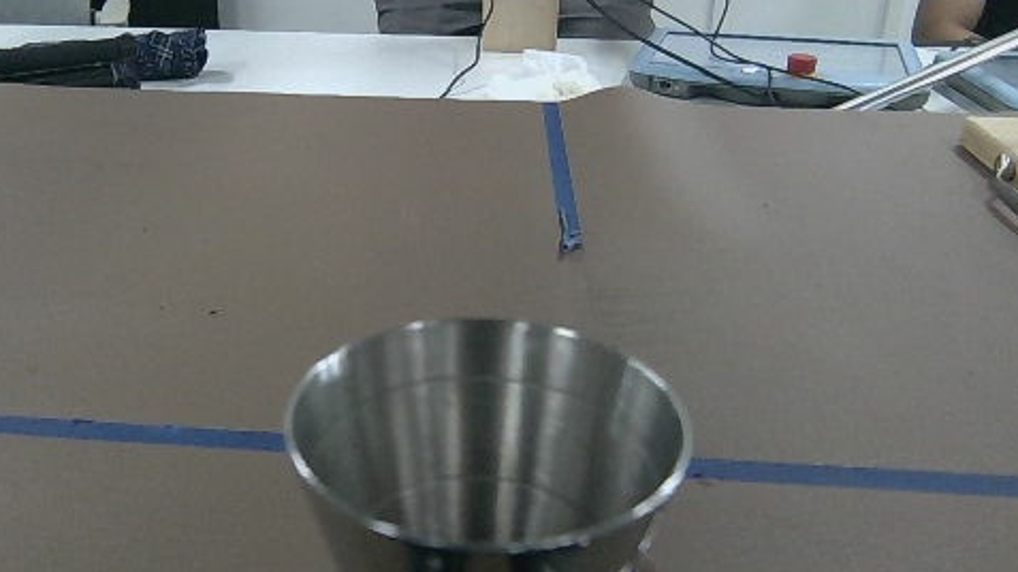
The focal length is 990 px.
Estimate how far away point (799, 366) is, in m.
0.356
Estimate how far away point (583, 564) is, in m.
0.143
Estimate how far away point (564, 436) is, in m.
0.173
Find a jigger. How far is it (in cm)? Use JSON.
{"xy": [487, 464], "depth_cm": 17.9}
